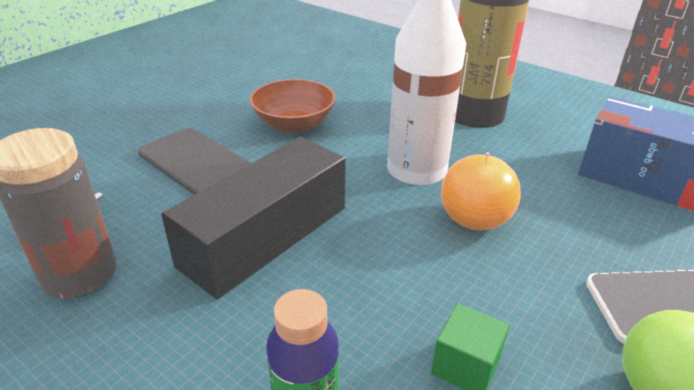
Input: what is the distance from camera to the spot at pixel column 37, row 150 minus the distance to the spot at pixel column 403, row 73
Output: About -13.4 centimetres
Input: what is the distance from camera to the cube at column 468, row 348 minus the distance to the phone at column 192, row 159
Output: About -23.6 centimetres
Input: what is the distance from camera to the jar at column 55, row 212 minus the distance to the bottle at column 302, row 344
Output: About 8.4 centimetres
